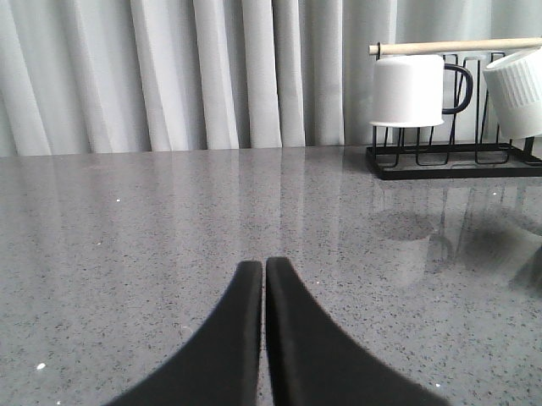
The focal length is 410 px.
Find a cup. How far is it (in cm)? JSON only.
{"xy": [409, 82], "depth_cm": 51.9}
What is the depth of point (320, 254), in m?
0.391
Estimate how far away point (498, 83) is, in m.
0.531
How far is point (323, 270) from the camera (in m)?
0.363
